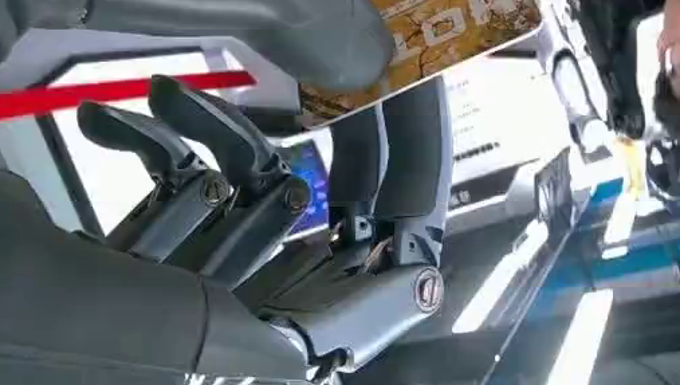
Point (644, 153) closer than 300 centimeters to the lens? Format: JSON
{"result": true}

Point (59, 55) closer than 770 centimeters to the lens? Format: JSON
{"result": true}

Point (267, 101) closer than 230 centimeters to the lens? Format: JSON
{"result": true}

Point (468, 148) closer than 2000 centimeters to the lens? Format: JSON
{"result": true}

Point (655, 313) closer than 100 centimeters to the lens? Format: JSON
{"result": false}

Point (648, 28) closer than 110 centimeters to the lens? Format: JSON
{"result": false}

